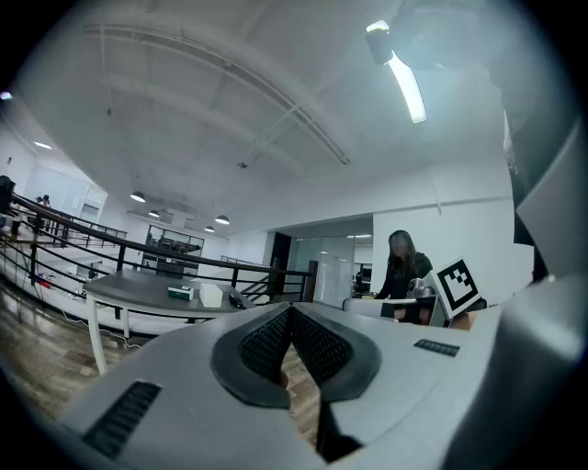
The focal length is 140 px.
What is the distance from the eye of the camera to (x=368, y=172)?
241.8 centimetres

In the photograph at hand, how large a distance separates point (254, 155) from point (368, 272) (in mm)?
7306

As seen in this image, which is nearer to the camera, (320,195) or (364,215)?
(364,215)

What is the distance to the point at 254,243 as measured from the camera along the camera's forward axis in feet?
17.945

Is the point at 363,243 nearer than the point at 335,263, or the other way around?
the point at 335,263

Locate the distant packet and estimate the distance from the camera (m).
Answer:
(181,293), 0.763 m

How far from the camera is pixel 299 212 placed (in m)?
3.620

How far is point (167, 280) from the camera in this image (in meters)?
1.083

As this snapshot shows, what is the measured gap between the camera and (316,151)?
2880 millimetres

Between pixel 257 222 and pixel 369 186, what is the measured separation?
3.945 meters

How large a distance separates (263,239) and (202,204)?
12.595ft

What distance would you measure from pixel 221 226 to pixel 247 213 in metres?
1.750

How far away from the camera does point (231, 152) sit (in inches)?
125.58

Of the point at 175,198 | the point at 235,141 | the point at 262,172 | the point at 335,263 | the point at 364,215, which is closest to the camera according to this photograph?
the point at 364,215

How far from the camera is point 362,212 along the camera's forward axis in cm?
235.6

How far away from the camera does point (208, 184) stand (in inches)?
189.02

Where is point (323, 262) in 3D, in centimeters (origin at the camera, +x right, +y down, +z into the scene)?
(119.7, 99.6, 507.7)

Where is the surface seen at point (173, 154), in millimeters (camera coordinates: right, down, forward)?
(-3632, -2487, 3108)
